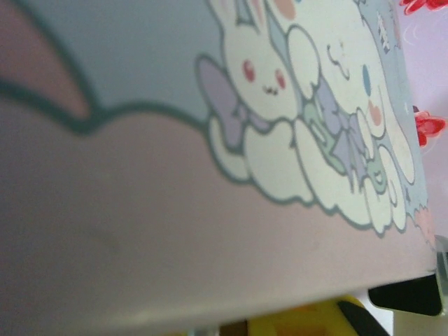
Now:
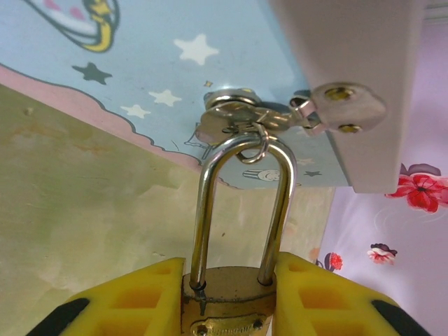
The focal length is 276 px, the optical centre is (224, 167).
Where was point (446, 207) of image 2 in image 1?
[433, 137]
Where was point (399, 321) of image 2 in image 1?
on the gripper
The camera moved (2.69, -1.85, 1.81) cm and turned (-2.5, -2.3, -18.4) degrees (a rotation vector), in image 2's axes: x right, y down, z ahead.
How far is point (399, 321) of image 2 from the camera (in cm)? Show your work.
In image 1: it moves with the camera, so can't triangulate
Estimated depth ≈ 5.6 cm
